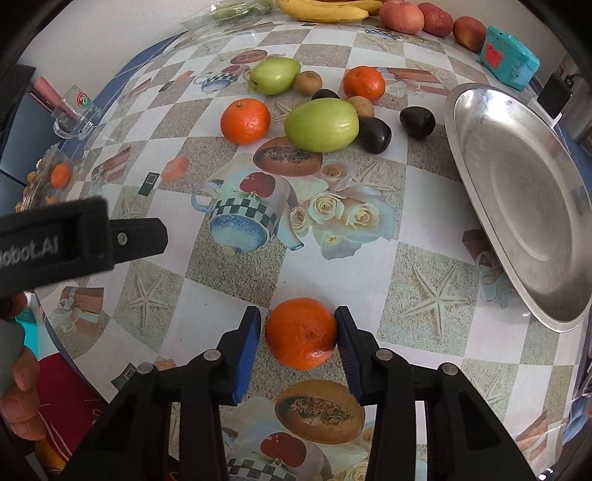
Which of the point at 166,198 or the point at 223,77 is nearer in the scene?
the point at 166,198

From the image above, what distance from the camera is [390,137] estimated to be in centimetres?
13.5

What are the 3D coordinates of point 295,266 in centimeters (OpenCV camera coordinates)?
(0.0, 0.7, 13.8)

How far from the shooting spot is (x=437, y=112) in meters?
0.150

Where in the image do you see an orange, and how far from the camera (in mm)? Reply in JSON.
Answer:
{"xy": [300, 339], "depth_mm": 99}

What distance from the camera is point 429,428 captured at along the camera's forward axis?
50 mm

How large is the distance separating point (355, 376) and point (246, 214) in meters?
0.120

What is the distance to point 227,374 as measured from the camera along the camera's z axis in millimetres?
69

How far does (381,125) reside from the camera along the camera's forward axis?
13.1cm

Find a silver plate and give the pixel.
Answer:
[518,177]

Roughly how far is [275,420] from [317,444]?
0.030m

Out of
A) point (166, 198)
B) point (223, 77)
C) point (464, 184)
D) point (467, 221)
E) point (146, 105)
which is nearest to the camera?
point (464, 184)

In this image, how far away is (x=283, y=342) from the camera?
10.0 cm

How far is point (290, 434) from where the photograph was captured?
4.11 inches

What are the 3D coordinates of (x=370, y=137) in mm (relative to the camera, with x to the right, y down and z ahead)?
(52, -80, 134)

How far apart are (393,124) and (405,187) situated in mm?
64

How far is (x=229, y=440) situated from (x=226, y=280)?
0.110m

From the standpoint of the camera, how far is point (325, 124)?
12.4 cm

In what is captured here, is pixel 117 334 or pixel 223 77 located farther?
pixel 223 77
